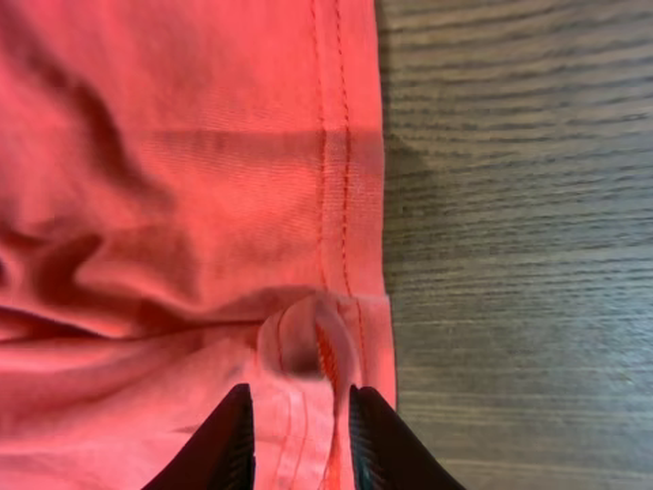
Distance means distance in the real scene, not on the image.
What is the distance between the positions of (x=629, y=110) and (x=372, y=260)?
6.9cm

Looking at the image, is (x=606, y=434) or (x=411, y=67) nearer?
(x=411, y=67)

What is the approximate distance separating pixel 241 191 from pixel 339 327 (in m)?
0.05

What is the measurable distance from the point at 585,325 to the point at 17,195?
17.0cm

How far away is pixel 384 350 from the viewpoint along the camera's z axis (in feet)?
0.42

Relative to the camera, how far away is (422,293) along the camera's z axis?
0.406 feet

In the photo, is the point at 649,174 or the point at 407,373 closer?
the point at 649,174

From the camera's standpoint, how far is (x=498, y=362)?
12.7 centimetres

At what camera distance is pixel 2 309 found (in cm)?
14.7

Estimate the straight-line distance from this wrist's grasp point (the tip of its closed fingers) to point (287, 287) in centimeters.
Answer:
3.9

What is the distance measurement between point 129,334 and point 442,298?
0.321 ft

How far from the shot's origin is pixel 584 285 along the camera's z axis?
0.12 meters

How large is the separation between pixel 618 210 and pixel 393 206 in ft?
0.18

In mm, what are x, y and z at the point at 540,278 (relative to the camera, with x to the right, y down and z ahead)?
(56, 9, 117)

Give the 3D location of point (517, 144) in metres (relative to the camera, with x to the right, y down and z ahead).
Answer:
(0.046, -0.024, 0.107)

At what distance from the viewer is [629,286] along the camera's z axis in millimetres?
114

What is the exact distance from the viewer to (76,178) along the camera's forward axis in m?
0.13

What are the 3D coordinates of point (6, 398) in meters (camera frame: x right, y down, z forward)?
(-0.120, 0.057, 0.160)

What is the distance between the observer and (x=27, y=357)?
148 millimetres

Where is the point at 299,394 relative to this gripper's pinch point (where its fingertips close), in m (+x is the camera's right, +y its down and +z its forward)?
(-0.004, 0.009, 0.035)

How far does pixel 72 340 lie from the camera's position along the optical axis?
145mm

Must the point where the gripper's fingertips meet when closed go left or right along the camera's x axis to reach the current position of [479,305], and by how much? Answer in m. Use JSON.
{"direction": "right", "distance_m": 0.045}

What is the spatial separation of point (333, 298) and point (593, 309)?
6.9 cm

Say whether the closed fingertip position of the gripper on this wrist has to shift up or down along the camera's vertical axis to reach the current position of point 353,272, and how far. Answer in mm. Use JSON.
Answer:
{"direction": "up", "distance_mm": 27}

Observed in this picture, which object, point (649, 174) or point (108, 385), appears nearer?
point (649, 174)
